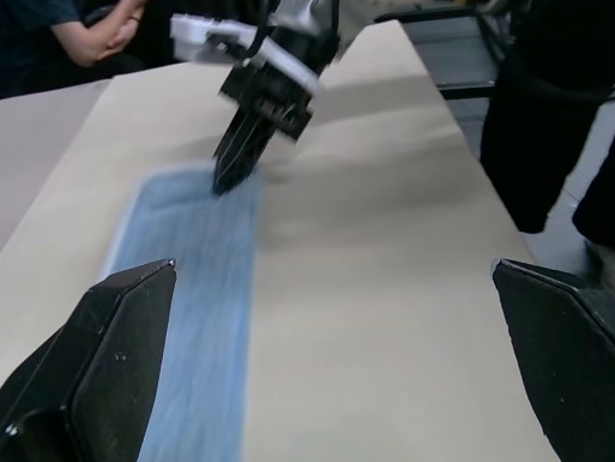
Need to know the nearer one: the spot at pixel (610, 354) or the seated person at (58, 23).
the spot at pixel (610, 354)
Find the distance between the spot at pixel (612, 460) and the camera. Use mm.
about 66 mm
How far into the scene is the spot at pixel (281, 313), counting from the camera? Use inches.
about 10.9 in
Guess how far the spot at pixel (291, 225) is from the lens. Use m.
about 0.338 m
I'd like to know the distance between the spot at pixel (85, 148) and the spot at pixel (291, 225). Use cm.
about 29.3 cm
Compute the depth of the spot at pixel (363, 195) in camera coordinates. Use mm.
about 351 mm
